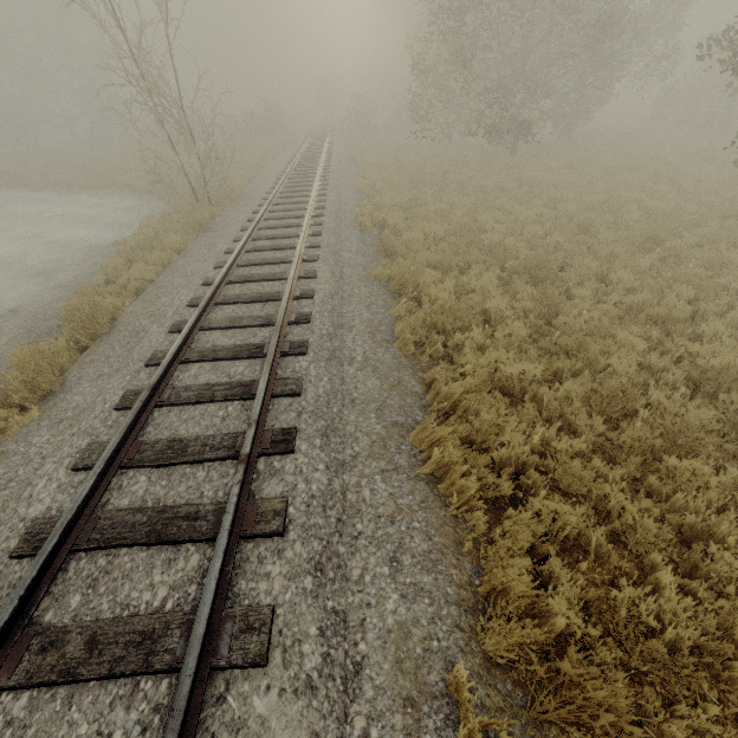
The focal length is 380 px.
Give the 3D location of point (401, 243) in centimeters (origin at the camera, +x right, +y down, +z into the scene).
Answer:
(95, -368, 1098)

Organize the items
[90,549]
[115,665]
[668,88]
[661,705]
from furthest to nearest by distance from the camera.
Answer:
[668,88] > [90,549] > [661,705] > [115,665]

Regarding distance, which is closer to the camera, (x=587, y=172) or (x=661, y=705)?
(x=661, y=705)

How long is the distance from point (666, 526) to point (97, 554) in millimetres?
5686

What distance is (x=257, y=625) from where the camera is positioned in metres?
2.91

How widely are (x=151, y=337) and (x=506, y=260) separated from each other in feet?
26.9

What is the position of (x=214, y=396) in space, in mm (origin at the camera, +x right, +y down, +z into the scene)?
(-2089, 369, 5127)

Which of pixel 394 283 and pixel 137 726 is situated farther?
pixel 394 283

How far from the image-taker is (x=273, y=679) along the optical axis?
8.81ft

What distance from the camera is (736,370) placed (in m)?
5.13

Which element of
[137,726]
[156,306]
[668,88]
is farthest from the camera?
[668,88]

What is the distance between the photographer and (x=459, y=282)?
9170 millimetres

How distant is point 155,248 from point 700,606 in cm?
1348

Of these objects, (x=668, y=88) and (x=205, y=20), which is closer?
(x=668, y=88)

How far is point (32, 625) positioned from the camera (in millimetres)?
3039

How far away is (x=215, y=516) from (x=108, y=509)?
1.19 meters

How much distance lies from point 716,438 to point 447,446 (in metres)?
3.49

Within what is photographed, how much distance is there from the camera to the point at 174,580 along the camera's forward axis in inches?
129

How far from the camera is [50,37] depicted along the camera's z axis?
32.8m

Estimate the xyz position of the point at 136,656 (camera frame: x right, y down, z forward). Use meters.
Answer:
(-1.70, 2.10, 2.78)

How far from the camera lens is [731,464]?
14.5ft
